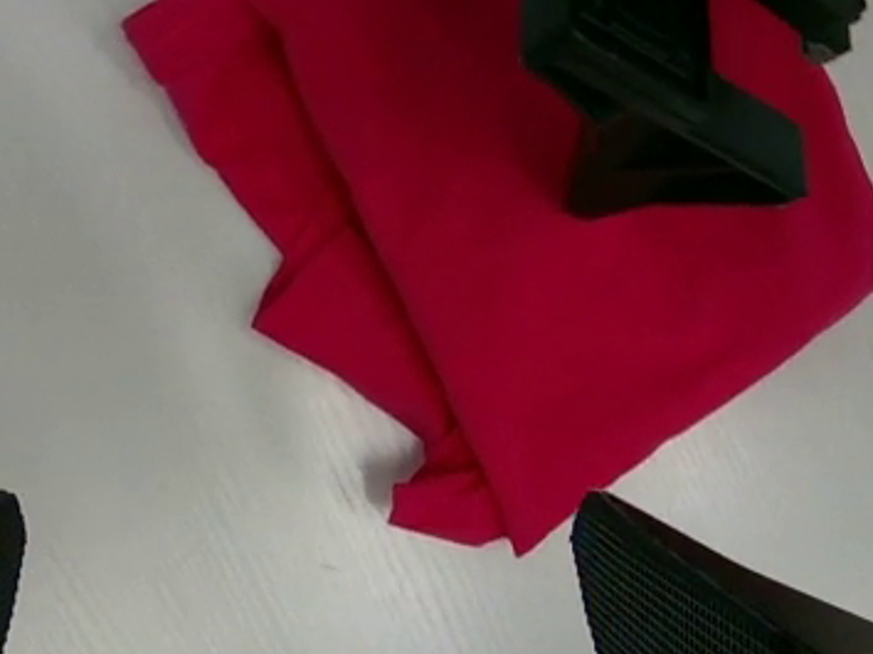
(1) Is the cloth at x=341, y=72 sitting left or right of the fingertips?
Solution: Right
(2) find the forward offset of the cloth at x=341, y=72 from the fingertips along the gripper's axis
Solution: 8.2 in
